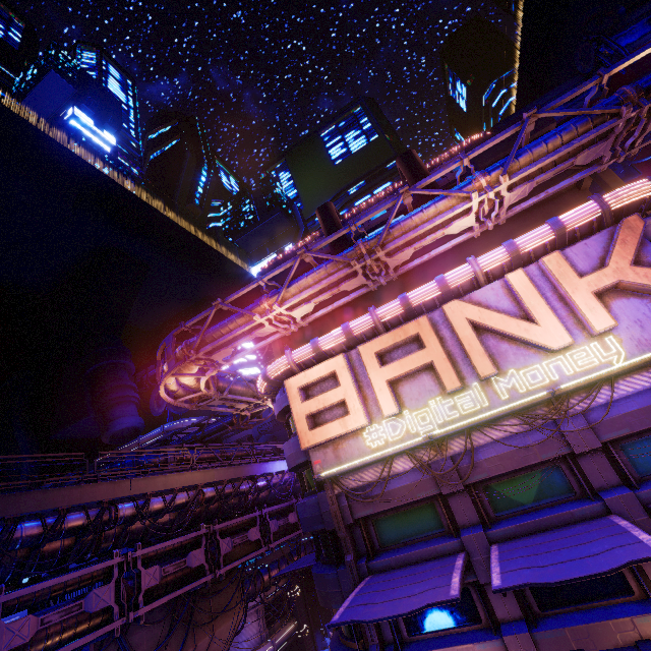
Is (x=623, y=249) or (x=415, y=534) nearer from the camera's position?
(x=623, y=249)

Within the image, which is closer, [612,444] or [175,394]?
[612,444]

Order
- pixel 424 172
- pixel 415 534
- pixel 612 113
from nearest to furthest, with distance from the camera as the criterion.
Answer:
pixel 612 113
pixel 415 534
pixel 424 172

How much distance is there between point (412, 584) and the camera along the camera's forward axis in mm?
10516

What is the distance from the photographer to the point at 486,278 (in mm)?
14805

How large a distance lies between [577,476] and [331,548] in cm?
1083

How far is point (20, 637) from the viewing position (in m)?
10.8

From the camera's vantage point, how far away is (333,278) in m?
13.7

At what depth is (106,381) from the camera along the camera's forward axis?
173 feet

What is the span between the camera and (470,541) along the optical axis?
483 inches

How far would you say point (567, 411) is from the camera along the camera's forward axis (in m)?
12.0

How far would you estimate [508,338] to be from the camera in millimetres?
12805

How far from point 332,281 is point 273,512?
1980 cm

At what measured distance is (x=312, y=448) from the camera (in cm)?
1484

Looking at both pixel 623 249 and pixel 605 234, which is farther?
pixel 605 234

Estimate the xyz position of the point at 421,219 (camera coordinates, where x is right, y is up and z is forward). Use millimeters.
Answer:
(3791, 4192, 12836)

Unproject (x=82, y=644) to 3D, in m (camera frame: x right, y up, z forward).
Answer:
(-8.90, -11.70, 11.95)

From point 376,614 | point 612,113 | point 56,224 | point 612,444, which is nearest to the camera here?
point 376,614

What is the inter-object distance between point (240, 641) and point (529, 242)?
44.0m

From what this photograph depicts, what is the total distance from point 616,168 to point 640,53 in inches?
1756

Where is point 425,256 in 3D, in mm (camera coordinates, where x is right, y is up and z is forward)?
(4478, 3068, 14547)

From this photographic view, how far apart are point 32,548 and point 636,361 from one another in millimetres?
21892

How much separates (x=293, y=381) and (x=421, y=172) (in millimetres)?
43529
